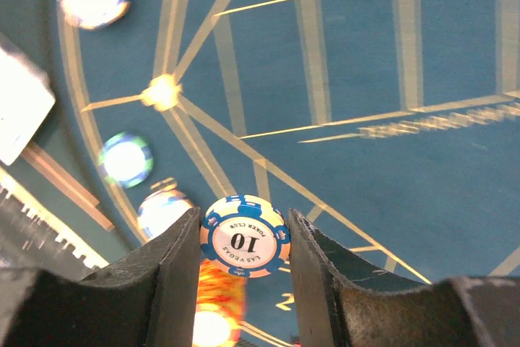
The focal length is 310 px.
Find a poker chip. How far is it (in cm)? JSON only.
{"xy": [243, 230], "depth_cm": 13.0}
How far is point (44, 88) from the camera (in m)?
0.23
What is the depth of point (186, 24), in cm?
22.3
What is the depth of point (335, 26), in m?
0.21
